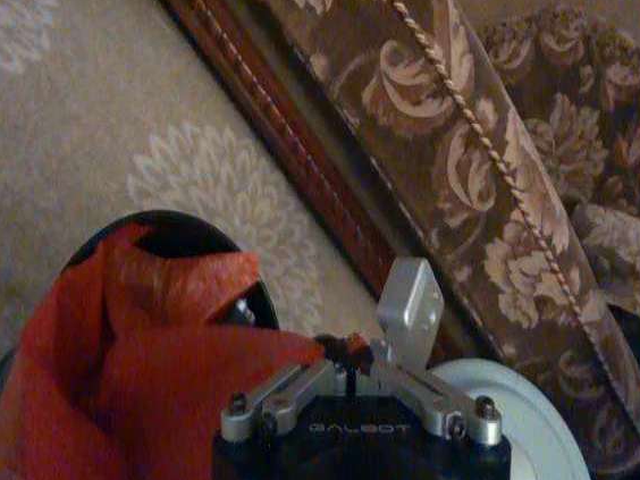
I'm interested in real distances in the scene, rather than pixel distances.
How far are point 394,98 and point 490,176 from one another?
7.76 inches

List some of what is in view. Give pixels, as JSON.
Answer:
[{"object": "garbage bag", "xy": [110, 375]}]

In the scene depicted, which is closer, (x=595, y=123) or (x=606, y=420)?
(x=606, y=420)

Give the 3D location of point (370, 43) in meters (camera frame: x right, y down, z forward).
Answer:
(0.079, -0.230, 0.573)

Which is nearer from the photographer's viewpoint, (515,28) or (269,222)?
(269,222)

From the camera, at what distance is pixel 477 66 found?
0.61 metres

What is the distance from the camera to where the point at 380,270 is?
33.94 inches

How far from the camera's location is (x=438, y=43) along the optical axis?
57.2cm

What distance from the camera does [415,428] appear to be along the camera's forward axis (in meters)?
0.13

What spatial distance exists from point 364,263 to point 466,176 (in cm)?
30.3

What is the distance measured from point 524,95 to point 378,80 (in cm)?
74.8

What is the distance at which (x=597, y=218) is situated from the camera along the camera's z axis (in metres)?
1.10

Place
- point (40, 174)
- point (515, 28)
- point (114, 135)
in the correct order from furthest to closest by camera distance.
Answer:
point (515, 28) > point (114, 135) > point (40, 174)

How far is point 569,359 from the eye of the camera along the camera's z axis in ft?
2.48

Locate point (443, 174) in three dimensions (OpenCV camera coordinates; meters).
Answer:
(0.213, -0.086, 0.635)

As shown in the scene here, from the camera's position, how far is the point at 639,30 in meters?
1.25

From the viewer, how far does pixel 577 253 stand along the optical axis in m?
0.72

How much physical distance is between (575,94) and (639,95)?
0.22 meters
